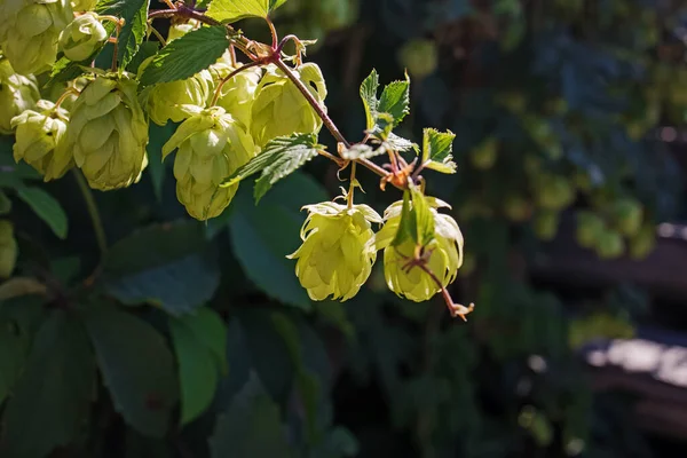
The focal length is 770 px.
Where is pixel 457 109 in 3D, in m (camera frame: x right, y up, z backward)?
(0.23, 0.24, -1.54)

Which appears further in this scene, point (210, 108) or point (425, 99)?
point (425, 99)

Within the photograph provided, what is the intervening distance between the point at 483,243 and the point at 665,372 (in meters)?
0.69

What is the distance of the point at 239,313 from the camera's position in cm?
103

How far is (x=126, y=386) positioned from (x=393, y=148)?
545 millimetres

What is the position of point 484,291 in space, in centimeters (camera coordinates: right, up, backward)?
(32, -14, -176)

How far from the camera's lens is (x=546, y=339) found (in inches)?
73.2

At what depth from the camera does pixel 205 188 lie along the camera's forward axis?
1.20 feet

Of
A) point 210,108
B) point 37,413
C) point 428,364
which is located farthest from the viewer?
point 428,364

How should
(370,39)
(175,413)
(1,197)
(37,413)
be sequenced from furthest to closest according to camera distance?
(370,39)
(175,413)
(37,413)
(1,197)

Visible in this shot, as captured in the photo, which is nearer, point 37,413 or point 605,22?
point 37,413

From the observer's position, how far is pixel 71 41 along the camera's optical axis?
14.3 inches

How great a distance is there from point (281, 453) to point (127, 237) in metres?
0.30

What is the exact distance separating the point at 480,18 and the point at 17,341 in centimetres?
113

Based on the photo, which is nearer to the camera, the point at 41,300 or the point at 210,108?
the point at 210,108

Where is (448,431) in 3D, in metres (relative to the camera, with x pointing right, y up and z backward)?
(0.24, -0.45, -1.73)

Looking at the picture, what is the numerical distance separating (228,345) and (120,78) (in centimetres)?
67

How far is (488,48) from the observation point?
1572mm

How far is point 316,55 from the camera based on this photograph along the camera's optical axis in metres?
1.37

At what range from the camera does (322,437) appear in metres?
1.06

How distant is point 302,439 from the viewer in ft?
3.48

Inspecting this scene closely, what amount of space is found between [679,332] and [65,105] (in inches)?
85.6

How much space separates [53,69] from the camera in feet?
1.32
